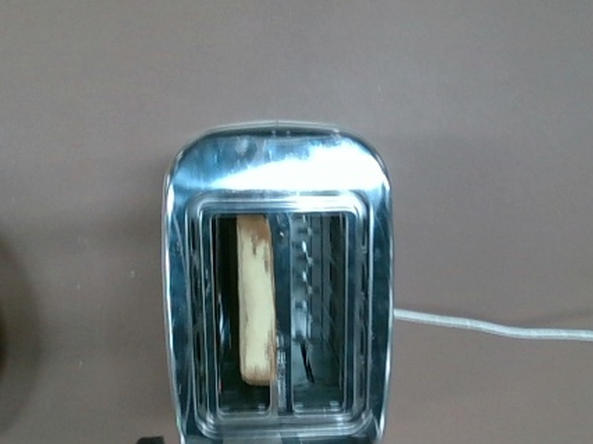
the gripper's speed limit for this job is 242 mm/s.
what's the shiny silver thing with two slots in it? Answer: a toaster
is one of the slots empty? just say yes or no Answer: yes
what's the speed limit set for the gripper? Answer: the gripper's speed limit is 242 mm/s.
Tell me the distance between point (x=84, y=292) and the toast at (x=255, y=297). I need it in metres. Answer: About 0.26 m.
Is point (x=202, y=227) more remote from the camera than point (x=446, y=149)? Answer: No.
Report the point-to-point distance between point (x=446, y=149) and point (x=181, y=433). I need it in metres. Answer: About 0.36 m.
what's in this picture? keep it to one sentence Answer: a shiny metal toaster seen from above on a brownish surface, with a slice of bread in its left slot and a pale cord running off to the right.
